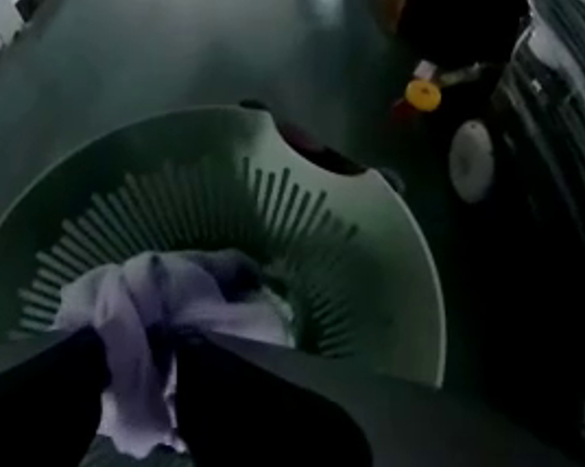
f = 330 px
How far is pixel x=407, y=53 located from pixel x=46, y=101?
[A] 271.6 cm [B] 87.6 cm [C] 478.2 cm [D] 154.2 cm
[B] 87.6 cm
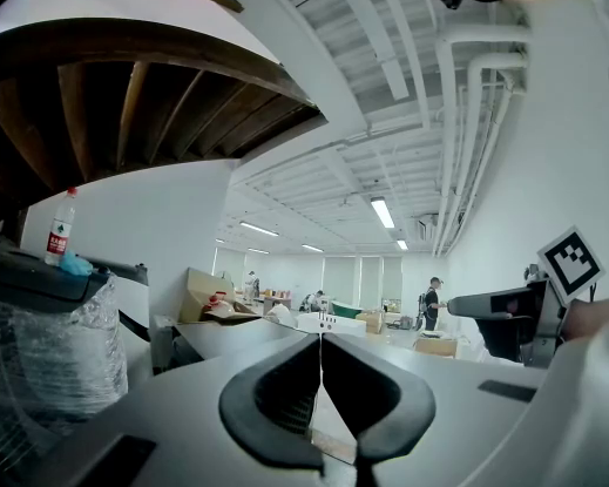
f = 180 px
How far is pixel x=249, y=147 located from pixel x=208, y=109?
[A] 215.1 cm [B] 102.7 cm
[B] 102.7 cm
